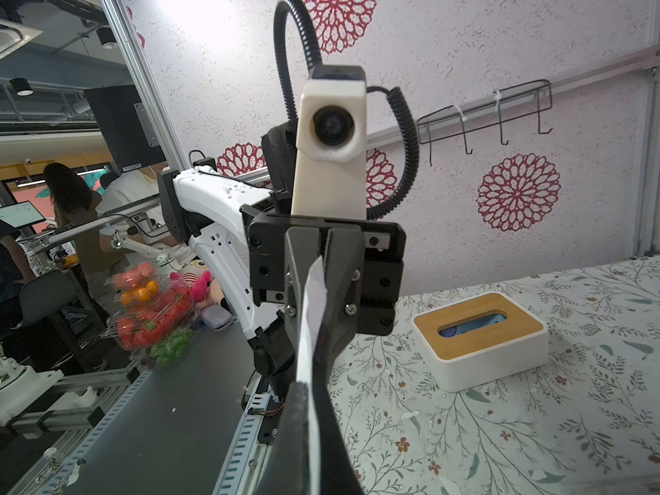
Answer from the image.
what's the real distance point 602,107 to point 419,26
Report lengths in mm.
403
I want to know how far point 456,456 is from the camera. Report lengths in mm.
384
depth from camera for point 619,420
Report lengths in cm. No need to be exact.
38
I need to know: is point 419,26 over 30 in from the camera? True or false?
false
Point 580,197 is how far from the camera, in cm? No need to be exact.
67
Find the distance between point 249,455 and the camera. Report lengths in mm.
446
